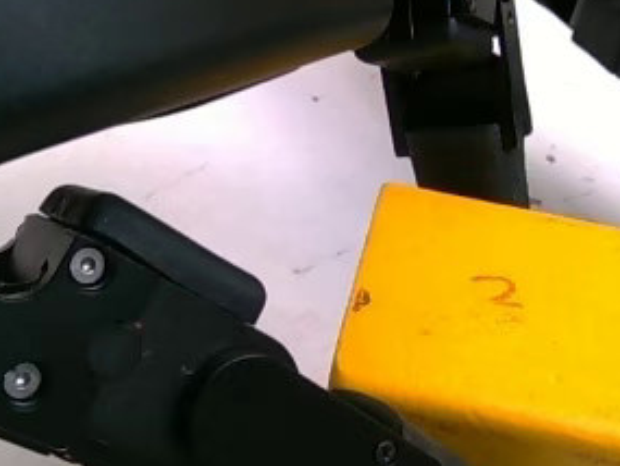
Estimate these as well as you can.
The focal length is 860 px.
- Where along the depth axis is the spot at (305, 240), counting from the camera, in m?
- 0.303 meters
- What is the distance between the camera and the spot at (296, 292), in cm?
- 28.3 centimeters
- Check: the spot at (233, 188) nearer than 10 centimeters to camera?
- no
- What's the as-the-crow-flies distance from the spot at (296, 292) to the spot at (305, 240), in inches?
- 1.0 inches
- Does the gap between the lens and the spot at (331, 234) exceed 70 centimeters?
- no
